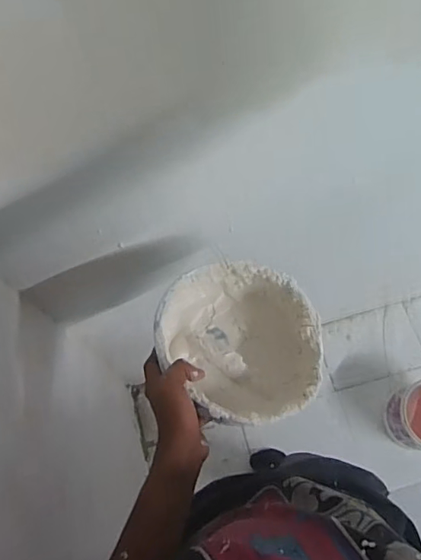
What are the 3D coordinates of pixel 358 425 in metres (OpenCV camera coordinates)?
(0.417, 0.409, 1.369)

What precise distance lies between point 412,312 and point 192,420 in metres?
1.155

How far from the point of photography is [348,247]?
1.484m

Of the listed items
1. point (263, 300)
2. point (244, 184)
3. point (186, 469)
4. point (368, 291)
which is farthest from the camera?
point (368, 291)

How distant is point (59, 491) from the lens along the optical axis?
1.963 feet

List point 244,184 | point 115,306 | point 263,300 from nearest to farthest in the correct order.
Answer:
point 263,300, point 115,306, point 244,184

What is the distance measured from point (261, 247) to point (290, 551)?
1125 millimetres

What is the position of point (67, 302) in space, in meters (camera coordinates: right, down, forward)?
(-0.225, 0.035, 0.783)

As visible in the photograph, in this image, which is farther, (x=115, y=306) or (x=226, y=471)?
(x=226, y=471)

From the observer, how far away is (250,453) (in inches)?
52.69

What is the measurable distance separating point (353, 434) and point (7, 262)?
3.613 ft

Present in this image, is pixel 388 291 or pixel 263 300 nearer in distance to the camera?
pixel 263 300

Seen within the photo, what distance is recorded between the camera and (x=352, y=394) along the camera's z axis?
139.7 centimetres

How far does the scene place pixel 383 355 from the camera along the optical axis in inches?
56.44

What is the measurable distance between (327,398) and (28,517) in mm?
1026

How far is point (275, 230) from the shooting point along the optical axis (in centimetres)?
141.6

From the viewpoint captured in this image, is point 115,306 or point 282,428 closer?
point 115,306

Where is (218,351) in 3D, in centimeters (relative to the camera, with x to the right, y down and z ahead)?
(1.0, 8.5, 58.1)

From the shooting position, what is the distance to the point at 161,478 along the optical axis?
1.527ft

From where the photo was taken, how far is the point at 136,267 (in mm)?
762

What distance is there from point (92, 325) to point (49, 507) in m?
0.347

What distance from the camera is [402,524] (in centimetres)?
50.7

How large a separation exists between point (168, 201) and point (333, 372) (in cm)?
97.8
